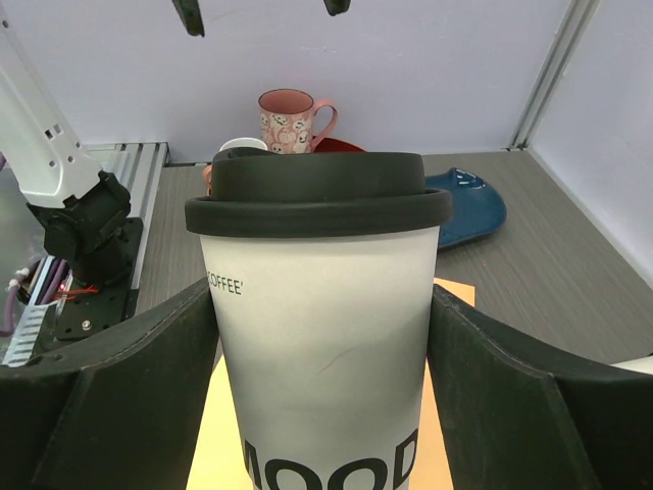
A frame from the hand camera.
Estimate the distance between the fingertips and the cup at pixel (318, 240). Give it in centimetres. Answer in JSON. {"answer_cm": 5.4}
